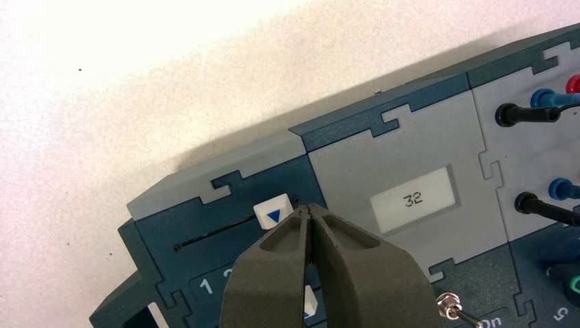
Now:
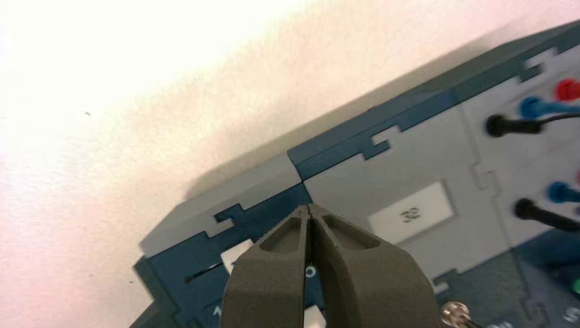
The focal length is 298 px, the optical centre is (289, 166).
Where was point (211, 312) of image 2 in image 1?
[198, 284]
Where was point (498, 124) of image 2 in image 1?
[509, 113]
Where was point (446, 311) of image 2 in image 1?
[439, 302]
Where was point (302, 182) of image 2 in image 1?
[307, 154]
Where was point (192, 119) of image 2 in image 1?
[192, 87]
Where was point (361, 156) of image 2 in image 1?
[369, 132]
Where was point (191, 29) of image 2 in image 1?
out of view
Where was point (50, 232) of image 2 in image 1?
[27, 194]
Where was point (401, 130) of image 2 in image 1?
[412, 109]
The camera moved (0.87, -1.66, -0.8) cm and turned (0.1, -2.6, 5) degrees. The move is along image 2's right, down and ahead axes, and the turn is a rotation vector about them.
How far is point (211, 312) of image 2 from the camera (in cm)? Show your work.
In image 1: (198, 284)
Lens distortion: small
Corrected for the turn = (198, 284) rotated by (-0.1, 2.6, -5) degrees = (223, 290)
Shift in y = 290 - 312 = -22 px
Pixels from centre = 290 - 166 = 124 px
Depth = (focal length * move down - pixels from centre * move ahead) / shift = (298 * (-1.66) - 124 * (-0.8)) / (-22) = (-494.68 - (-99.2)) / (-22) = -395.48 / (-22) = 18.0 cm
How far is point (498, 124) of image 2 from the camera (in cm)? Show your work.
In image 1: (509, 113)
Lens distortion: small
Corrected for the turn = (509, 113) rotated by (-0.1, 2.6, -5) degrees = (525, 91)
Shift in y = 91 - 124 = -33 px
Pixels from centre = 91 - 166 = -75 px
Depth = (focal length * move down - pixels from centre * move ahead) / shift = (298 * (-1.66) - (-75) * (-0.8)) / (-33) = (-494.68 - 60) / (-33) = -554.68 / (-33) = 16.8 cm
